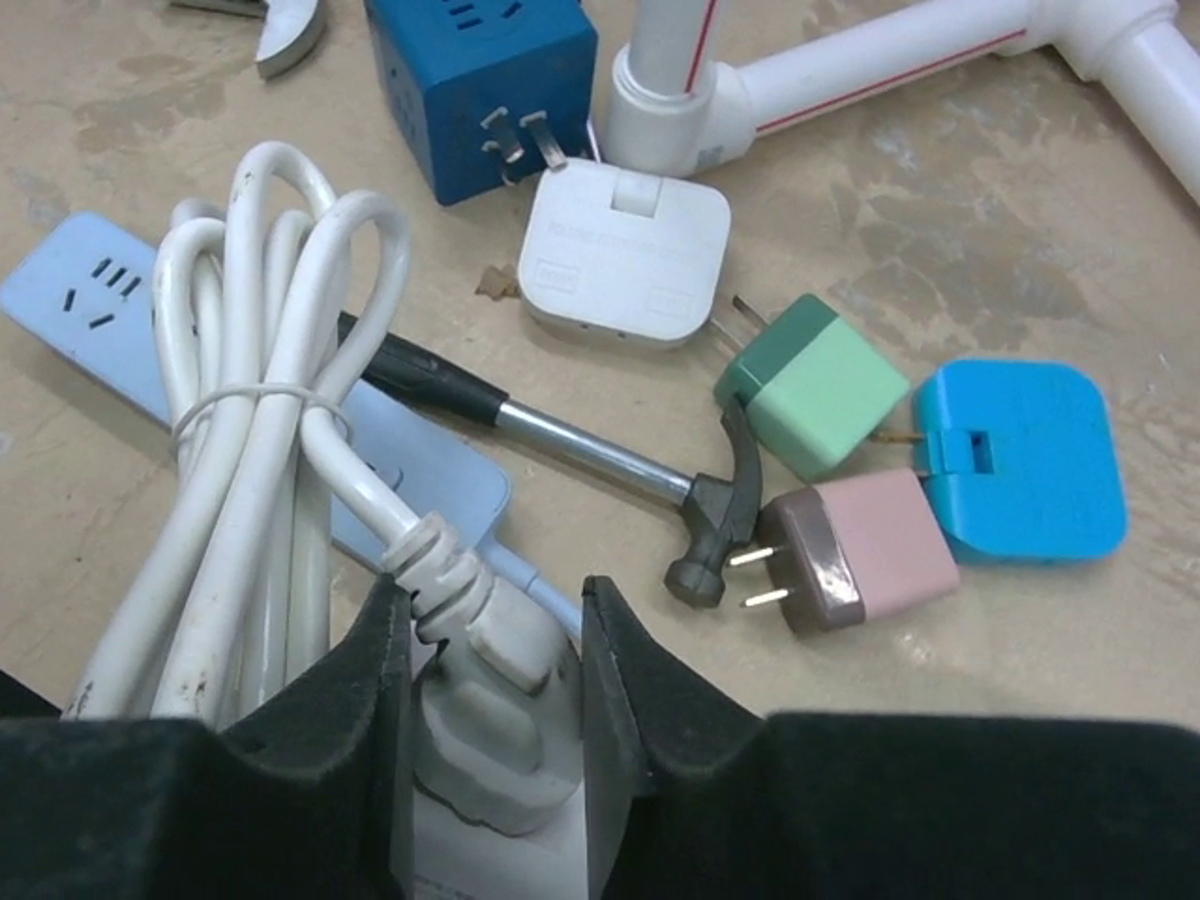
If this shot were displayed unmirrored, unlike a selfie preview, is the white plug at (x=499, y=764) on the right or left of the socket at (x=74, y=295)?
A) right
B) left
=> A
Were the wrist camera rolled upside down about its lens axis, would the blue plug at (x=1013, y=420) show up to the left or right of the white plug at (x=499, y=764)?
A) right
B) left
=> B
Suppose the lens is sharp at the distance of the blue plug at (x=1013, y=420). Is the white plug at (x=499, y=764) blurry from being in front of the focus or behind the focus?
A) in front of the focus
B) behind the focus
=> A
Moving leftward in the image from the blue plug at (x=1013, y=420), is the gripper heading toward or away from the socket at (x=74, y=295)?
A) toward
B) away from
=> A
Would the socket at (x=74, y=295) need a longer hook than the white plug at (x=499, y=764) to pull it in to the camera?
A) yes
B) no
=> A
